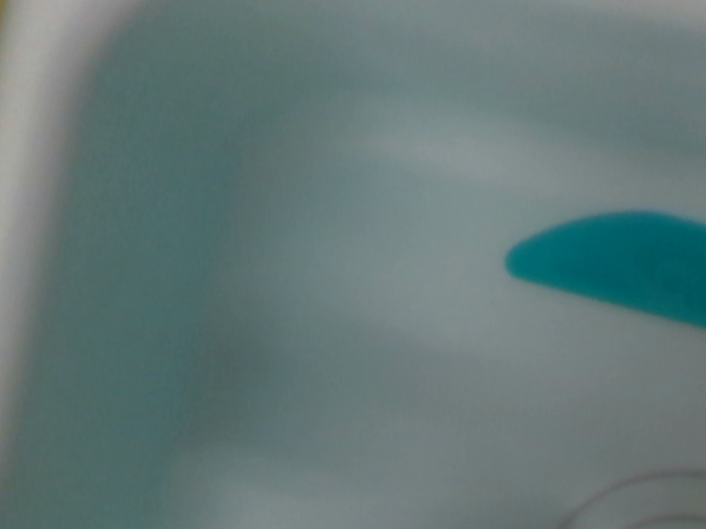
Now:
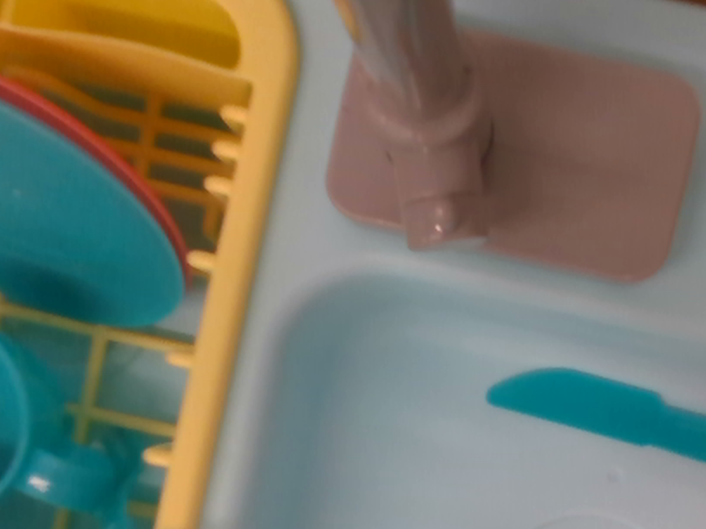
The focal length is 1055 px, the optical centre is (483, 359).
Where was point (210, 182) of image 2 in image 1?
out of view
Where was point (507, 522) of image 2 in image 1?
[544, 485]
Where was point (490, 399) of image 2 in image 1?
[508, 268]
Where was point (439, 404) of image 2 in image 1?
[424, 279]
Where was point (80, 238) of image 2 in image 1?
out of view
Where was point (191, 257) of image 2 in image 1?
out of view
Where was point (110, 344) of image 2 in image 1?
out of view
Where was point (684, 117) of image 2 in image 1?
out of view
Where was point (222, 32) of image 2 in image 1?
out of view
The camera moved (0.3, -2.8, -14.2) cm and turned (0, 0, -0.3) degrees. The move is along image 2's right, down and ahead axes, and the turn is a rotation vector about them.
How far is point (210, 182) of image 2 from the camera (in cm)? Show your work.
Same point in image 1: out of view, so can't triangulate
Depth by eye ≈ 26.4 cm
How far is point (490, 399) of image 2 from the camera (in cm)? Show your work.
Same point in image 1: (508, 268)
Lens distortion: small
Corrected for the turn = (508, 268) rotated by (0, 0, 0.3) degrees = (508, 268)
Shift in y = 268 - 399 = -131 px
Pixels from centre = 268 - 359 = -91 px
Depth = (focal length × move down - pixels from centre × move ahead) / shift = (1055 × (-2.8) - (-91) × (-14.2)) / (-131) = (-2954 - 1292.2) / (-131) = -4246.2 / (-131) = 32.4 cm
